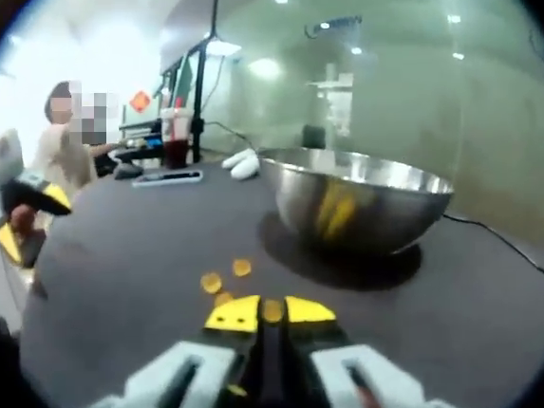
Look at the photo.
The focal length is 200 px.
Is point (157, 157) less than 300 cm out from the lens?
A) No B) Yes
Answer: B) Yes
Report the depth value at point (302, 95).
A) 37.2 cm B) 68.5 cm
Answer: B) 68.5 cm
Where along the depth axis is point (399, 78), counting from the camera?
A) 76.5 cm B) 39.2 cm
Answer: B) 39.2 cm
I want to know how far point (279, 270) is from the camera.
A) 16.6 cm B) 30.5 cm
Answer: A) 16.6 cm
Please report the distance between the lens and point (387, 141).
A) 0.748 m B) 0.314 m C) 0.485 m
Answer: C) 0.485 m
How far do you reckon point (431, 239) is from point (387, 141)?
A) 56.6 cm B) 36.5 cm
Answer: B) 36.5 cm
